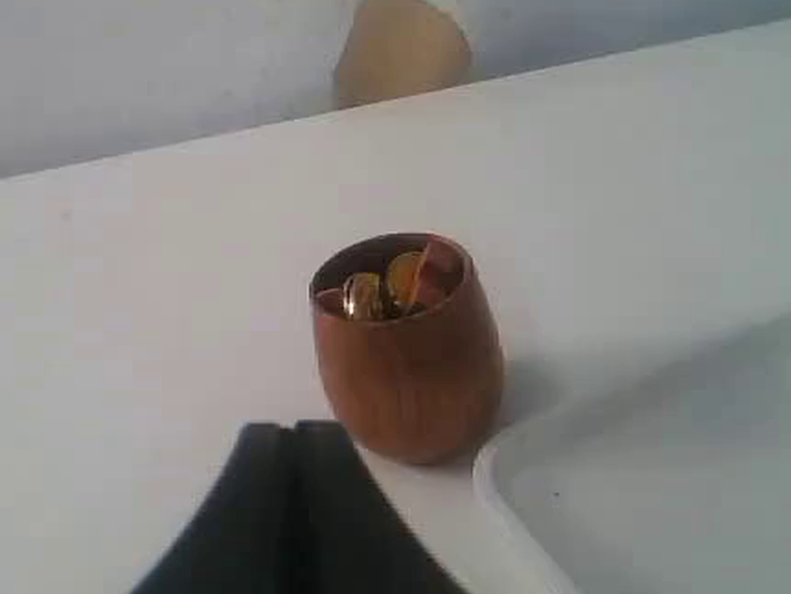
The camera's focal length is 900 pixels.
I'm about to grab the brown wooden cup at (x=405, y=348). How wide is it?
A) 7 cm B) 5 cm
-> A) 7 cm
Kindly provide the distance between the tray at (x=703, y=512) and the brown wooden cup at (x=405, y=348).
A) 3 cm B) 6 cm C) 12 cm
-> C) 12 cm
